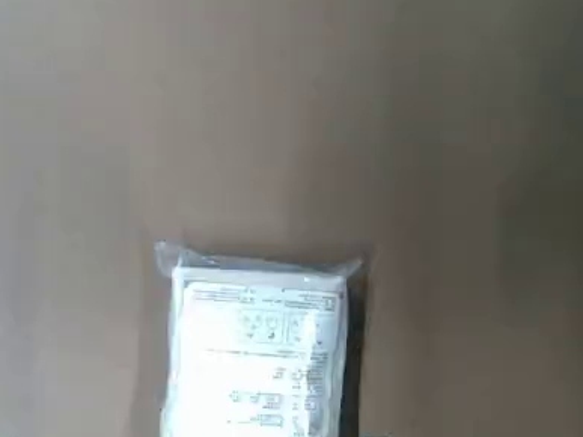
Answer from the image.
[request] Could you estimate how far the gauze @ (255, 383) is from the camera?
[reply] 253 mm
[request] Range to pixel (305, 317)?
[reply] 255 mm
[request] Camera-to-pixel (122, 311) range?
[reply] 263 mm
